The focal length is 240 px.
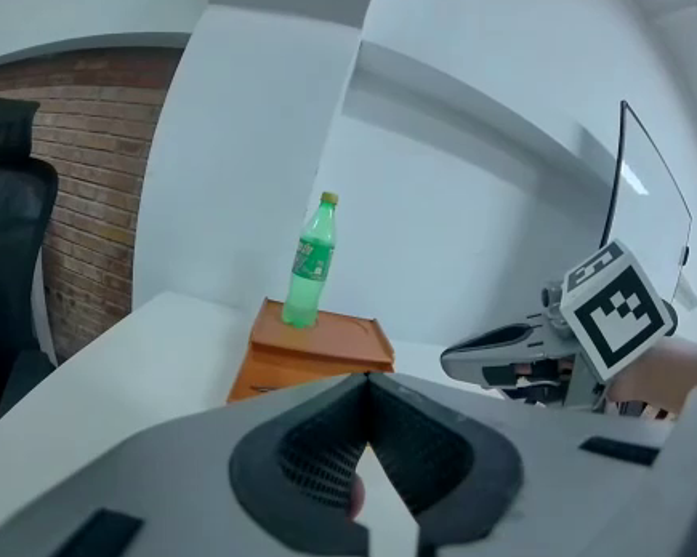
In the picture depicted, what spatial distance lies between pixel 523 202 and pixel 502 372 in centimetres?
83.7

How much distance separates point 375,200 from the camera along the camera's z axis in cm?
68.5

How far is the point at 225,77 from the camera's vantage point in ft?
1.303

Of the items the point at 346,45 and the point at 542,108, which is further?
the point at 542,108

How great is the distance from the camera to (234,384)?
0.269m

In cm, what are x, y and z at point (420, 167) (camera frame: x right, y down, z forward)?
(21.9, -33.7, 66.7)

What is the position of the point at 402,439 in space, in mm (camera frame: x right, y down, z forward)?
(21, 63, 85)

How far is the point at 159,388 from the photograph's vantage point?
272mm

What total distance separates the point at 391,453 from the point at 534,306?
1103 millimetres

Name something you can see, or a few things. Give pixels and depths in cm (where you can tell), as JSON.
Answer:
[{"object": "box", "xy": [310, 360], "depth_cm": 38.8}, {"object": "counter", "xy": [117, 364]}, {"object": "bottle", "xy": [310, 261], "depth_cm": 38.2}]

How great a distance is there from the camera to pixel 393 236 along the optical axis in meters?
0.722

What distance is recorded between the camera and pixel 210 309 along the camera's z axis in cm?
50.4

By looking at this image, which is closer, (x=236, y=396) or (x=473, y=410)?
(x=473, y=410)

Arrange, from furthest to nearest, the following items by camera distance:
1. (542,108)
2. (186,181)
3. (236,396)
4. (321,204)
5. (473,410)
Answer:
1. (542,108)
2. (186,181)
3. (321,204)
4. (236,396)
5. (473,410)

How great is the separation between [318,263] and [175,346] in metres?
0.283

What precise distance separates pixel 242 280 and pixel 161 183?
0.979 ft

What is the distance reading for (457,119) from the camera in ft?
2.067

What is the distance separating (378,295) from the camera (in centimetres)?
77.5
